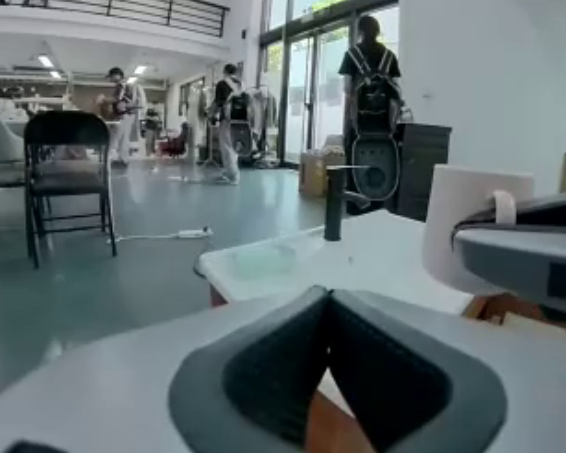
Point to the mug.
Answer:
(448,220)

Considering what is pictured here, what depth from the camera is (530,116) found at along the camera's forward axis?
5.345ft

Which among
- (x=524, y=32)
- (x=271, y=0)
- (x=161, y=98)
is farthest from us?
(x=161, y=98)

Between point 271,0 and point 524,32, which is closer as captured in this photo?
point 524,32

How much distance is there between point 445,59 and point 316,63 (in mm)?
2312

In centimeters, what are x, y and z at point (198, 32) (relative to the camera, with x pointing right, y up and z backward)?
(-194.6, 398.0, -489.9)

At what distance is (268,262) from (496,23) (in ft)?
9.209

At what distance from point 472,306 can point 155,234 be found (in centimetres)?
186.5

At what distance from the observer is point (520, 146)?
5.786 feet

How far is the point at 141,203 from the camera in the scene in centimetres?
256.5

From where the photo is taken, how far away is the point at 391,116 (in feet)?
5.279

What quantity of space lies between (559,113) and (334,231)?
7.697 ft

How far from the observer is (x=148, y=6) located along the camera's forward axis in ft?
13.943

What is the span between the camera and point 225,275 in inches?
19.42

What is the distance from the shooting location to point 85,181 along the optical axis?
1.479m

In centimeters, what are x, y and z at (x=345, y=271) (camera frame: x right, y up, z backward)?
(11.7, -8.8, -52.8)

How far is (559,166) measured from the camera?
1550 millimetres

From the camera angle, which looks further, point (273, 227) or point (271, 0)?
point (271, 0)
